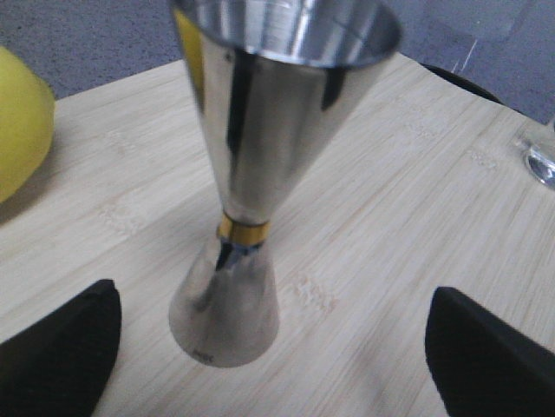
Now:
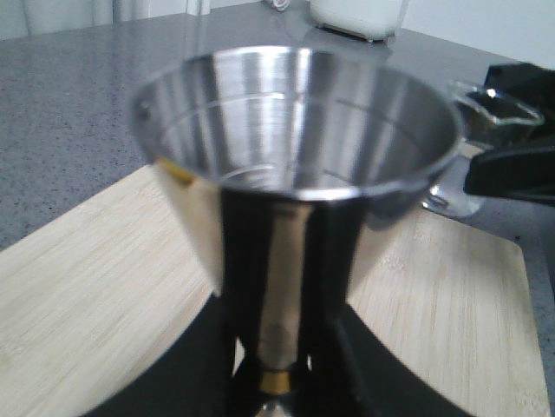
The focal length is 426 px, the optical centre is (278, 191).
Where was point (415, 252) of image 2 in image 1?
[514, 157]
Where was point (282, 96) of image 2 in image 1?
moved
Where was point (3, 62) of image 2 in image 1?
out of view
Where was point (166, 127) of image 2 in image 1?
moved
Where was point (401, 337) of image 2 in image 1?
[471, 221]
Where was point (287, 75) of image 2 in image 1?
out of view
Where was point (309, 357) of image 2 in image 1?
on the gripper
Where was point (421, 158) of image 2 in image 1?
moved
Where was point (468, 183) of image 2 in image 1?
out of view
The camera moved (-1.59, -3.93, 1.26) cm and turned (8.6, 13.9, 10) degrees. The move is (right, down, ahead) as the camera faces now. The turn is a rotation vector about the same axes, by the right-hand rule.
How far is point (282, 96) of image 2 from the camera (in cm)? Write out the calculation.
Match in image 1: it moved, so can't triangulate
Depth ≈ 8.5 cm
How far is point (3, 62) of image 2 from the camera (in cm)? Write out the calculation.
Match in image 1: out of view, so can't triangulate
Depth ≈ 46.6 cm
